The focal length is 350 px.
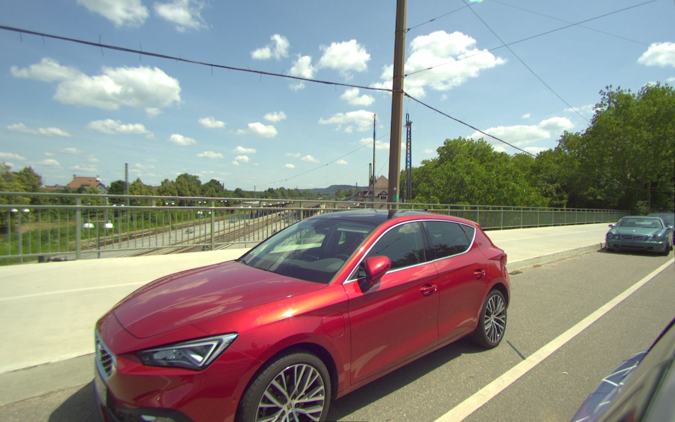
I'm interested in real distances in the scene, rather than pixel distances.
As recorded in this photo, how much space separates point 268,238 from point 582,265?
9363 mm

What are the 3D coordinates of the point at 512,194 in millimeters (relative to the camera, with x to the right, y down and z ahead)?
(12763, -863, 24772)

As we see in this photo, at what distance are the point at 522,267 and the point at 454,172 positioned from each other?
59.8 ft

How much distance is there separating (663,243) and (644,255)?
3.73 feet

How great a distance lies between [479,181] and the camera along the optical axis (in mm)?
26553

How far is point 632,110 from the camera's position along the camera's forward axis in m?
40.6

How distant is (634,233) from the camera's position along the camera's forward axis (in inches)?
490

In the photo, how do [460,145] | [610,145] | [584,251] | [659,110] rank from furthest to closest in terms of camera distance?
[460,145] > [610,145] > [659,110] > [584,251]

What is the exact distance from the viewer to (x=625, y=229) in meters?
12.8

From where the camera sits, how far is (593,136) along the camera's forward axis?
4562 centimetres

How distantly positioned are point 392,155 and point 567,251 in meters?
6.54

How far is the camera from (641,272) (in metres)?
8.32

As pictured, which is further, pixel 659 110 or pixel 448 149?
pixel 448 149

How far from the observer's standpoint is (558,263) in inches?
383

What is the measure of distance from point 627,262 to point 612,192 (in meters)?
37.0

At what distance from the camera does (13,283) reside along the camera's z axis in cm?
482

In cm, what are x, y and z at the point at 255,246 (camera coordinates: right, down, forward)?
(-80, 39, 362)

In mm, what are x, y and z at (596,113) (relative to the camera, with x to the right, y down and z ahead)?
(34299, -11678, 45387)

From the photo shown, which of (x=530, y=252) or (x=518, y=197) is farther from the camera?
(x=518, y=197)

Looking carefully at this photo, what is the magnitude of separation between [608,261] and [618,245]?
3.54 meters

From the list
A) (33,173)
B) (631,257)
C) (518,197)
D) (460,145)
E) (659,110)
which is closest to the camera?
(631,257)

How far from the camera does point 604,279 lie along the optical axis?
7549mm

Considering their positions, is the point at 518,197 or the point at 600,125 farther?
the point at 600,125
